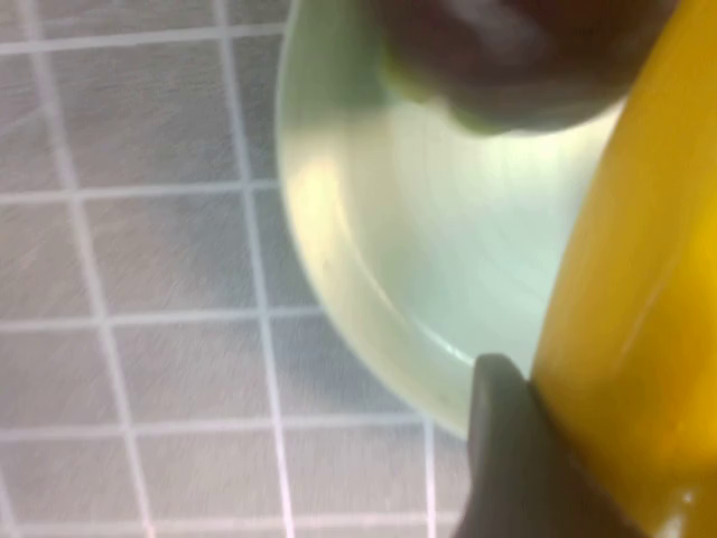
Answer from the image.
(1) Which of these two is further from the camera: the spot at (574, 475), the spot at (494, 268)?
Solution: The spot at (494, 268)
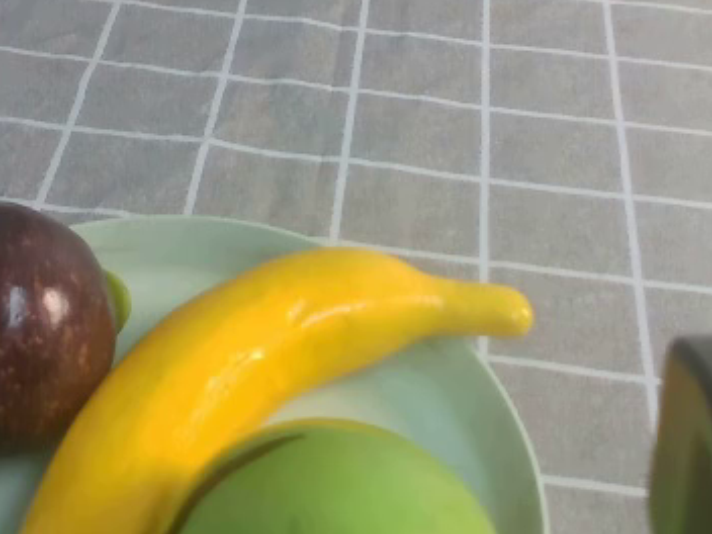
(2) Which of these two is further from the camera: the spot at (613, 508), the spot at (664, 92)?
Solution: The spot at (664, 92)
